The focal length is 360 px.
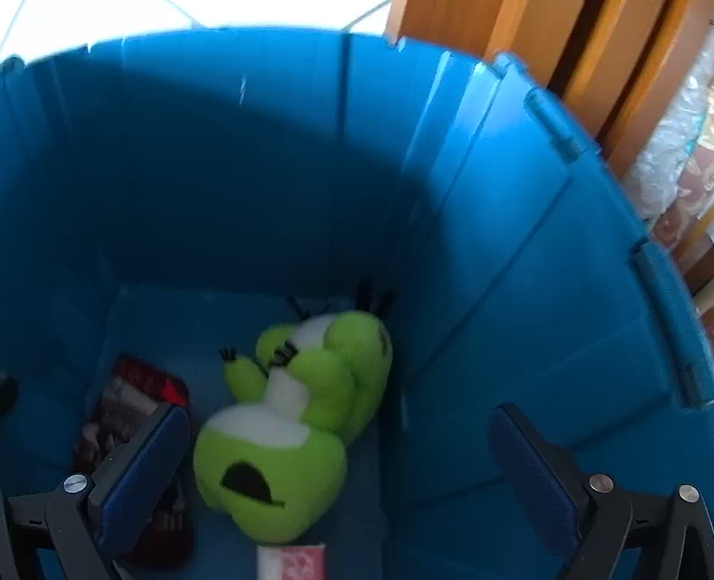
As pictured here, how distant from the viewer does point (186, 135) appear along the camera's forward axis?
24.8 cm

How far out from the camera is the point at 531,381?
0.549 ft

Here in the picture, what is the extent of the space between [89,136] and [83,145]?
0.46 inches

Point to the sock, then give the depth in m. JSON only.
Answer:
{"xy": [121, 416], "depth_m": 0.263}

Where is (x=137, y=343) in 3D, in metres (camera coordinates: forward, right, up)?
(0.343, -0.241, -0.059)

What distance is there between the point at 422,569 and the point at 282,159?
353 millimetres

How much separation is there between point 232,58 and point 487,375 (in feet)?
0.886

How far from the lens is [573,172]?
0.150 meters

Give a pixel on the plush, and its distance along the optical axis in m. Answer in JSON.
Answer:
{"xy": [298, 427], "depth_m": 0.258}

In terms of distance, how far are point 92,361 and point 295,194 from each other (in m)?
0.279

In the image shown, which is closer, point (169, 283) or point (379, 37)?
point (379, 37)

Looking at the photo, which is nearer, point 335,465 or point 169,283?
point 335,465

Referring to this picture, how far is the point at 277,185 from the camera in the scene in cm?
29.9

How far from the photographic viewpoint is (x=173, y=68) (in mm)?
202

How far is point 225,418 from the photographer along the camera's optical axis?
10.27 inches

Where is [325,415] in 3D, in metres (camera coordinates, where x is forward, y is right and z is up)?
(0.266, -0.023, -0.096)

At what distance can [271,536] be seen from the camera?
0.220 metres

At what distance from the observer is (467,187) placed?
24.5 cm

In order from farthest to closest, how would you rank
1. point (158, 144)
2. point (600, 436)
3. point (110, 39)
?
1. point (158, 144)
2. point (110, 39)
3. point (600, 436)
